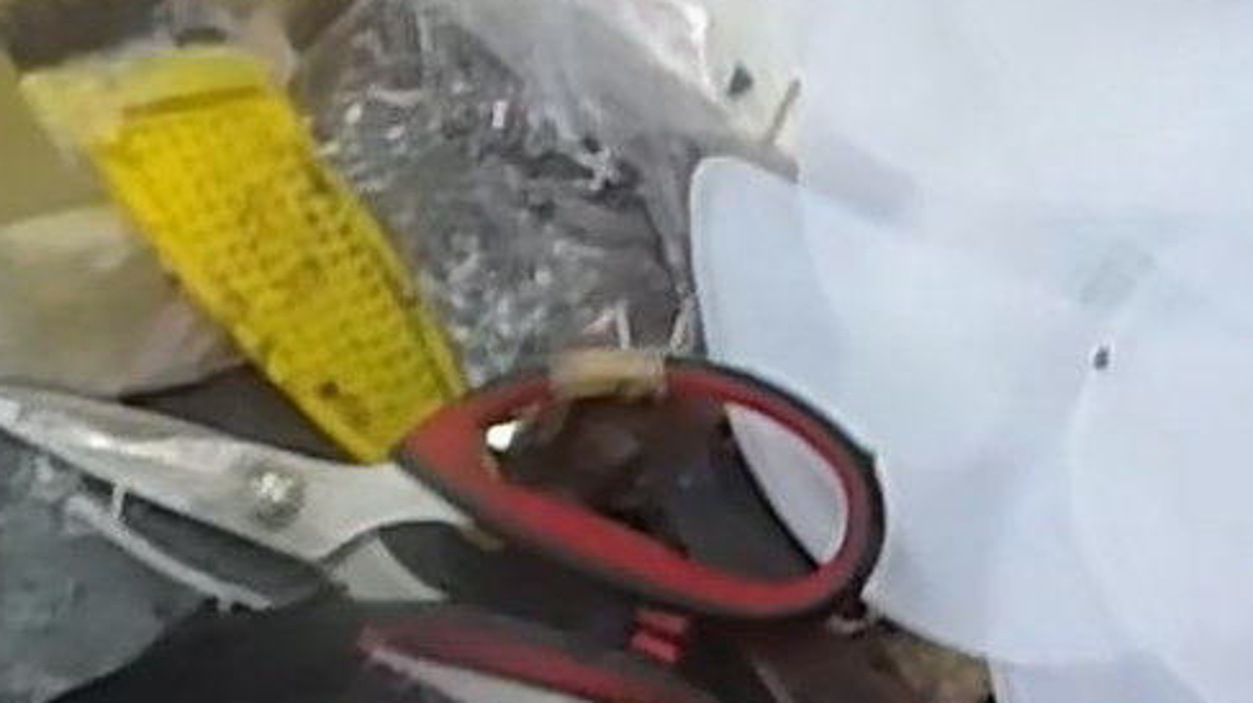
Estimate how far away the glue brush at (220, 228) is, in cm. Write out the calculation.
Opposite edges: (71, 61), (393, 457)
Real size across the line of sight ≈ 10.0 cm
Size in the image = √((393 - 71)² + (457 - 61)²) = 510 px
Focal length ≈ 2000 px
Depth = focal length × real size / size in the image = 2000 × 10.0 / 510 = 39.2 cm
